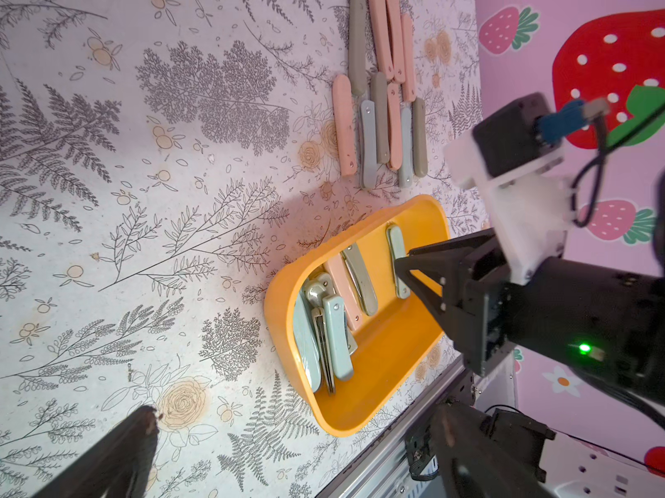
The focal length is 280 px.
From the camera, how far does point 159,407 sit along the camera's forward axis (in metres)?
0.21

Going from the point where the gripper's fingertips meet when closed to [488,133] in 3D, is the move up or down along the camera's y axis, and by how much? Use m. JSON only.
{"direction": "up", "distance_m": 0.113}

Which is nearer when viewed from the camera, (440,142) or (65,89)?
(65,89)

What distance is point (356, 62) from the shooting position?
12.89 inches

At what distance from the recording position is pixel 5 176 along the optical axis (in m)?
0.15

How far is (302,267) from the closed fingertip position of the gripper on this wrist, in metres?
0.14

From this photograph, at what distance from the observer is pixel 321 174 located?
311mm

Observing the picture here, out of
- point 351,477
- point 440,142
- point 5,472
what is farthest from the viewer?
point 440,142

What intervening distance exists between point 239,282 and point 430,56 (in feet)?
1.36

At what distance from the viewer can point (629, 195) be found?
1.676ft

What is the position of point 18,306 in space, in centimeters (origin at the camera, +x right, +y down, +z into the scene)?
(-20.0, 3.4, 15.4)

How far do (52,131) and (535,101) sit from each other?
288 mm

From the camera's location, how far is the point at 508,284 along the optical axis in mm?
189

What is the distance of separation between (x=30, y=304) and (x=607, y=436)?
3.047 feet

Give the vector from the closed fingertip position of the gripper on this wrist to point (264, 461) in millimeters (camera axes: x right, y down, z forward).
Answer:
(-59, 151, 179)

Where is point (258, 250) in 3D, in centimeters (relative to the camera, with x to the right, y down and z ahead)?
(-7.3, 0.2, 26.3)

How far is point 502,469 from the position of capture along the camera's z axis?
70mm

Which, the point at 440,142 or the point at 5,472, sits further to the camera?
the point at 440,142

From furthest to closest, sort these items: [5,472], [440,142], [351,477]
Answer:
[440,142] → [351,477] → [5,472]

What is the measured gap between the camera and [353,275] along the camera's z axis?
12.94 inches

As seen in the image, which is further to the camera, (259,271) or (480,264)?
(259,271)

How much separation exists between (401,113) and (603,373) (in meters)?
0.33

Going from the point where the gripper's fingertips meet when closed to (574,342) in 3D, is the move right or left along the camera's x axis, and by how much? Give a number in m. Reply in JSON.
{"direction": "right", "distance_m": 0.140}

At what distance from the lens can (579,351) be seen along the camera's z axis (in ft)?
0.54

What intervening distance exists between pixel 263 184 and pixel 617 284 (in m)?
0.25

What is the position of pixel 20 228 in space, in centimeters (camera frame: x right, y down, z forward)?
(-19.7, -1.3, 15.4)

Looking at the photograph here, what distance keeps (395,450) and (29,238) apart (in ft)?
1.56
